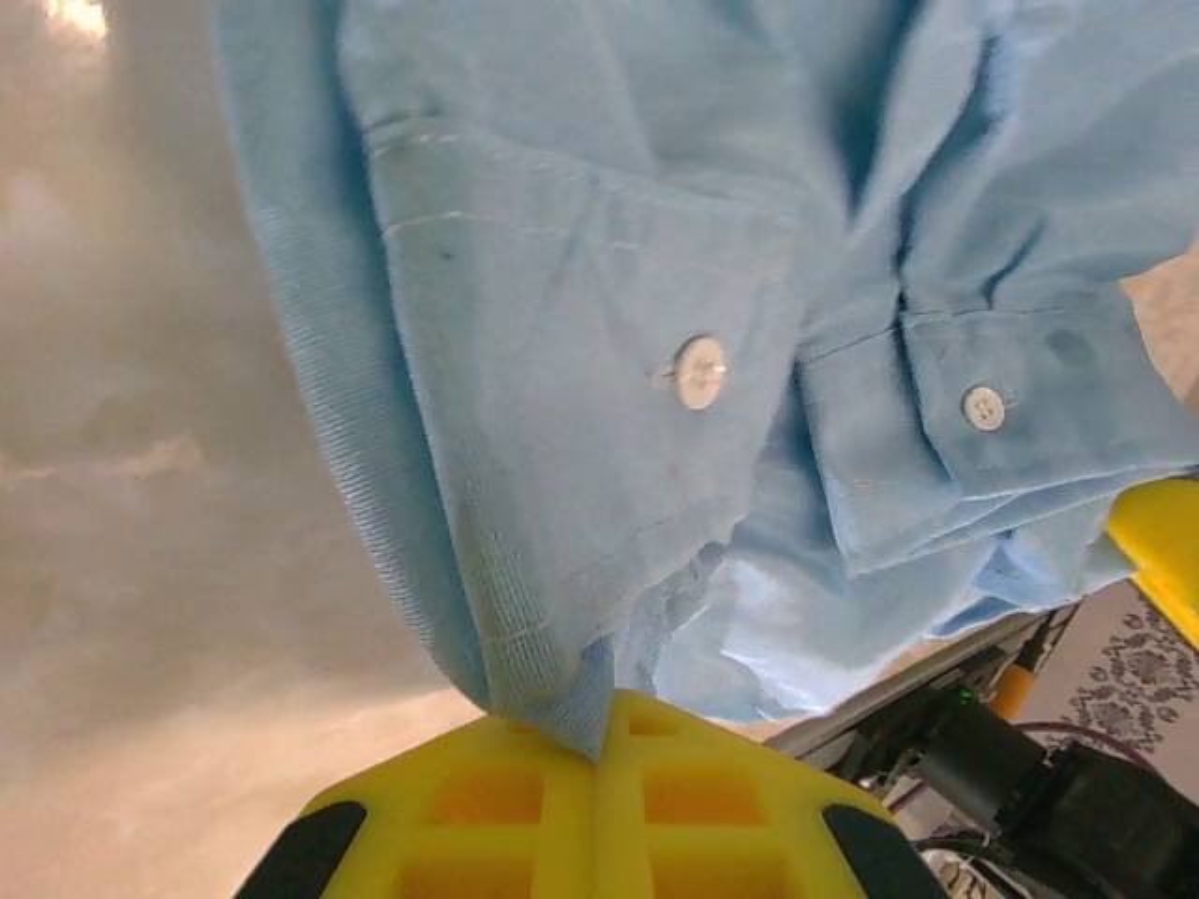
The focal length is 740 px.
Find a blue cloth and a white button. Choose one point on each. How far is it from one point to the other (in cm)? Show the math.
Blue cloth: pixel (896, 197), depth ≈ 16.0 cm
White button: pixel (701, 369), depth ≈ 11.9 cm
Difference across the image ≈ 6.5 cm
Depth difference = 16.0 − 11.9 = 4.1 cm
Straight-line distance = √(difference across the image² + depth difference²) = √(6.5² + 4.1²) = 7.7 cm
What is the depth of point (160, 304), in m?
0.097
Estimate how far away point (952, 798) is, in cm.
43.7
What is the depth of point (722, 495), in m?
0.127
